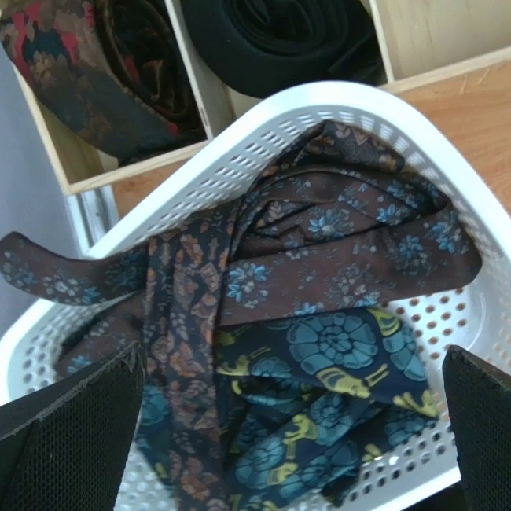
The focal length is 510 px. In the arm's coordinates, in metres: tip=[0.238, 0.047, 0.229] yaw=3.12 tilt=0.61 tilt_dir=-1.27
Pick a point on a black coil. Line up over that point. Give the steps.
Black coil: pixel (282, 35)
Spot straight below the gripper: (363, 227)
Error right in the picture ≈ -0.049 m
Error up in the picture ≈ 0.113 m
Picture right, in the arm's axes = (cos(yaw), sin(yaw)) = (cos(3.12), sin(3.12)) = (-1.000, 0.022)
Picture up, in the arm's axes = (-sin(yaw), cos(yaw)) = (-0.022, -1.000)
Move = error right × picture right + error up × picture up = -0.049 × (-1.000, 0.022) + 0.113 × (-0.022, -1.000) = (0.047, -0.114) m
New position = tip + move = (0.238, 0.047) + (0.047, -0.114) = (0.285, -0.067) m
Distance to move = √(0.047² + (-0.114)²) = 0.123 m
Lined up before the move (within 0.02 m)? 0.123 ≥ 0.02, so no
